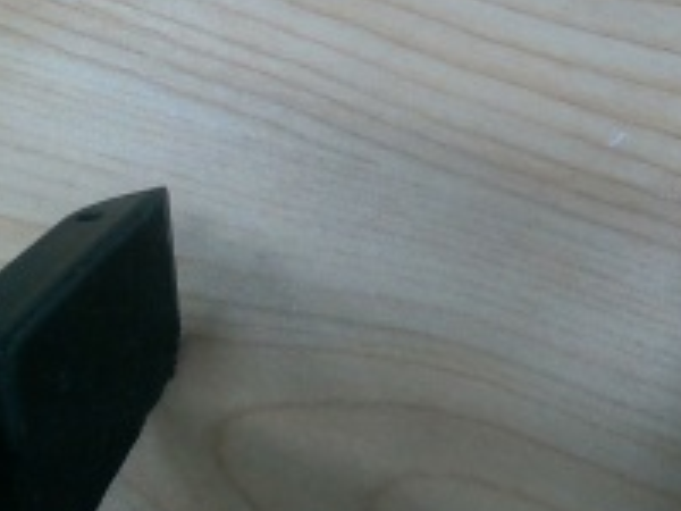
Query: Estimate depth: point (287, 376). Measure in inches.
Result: I'd estimate 4.0 in.
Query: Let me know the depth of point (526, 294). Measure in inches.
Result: 4.1 in from the camera.
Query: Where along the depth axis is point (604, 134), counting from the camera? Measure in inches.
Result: About 4.4 in.
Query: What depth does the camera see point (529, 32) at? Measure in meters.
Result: About 0.121 m from the camera.
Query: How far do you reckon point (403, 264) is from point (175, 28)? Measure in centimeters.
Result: It's about 5.8 cm.
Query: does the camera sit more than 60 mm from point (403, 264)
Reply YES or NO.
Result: YES
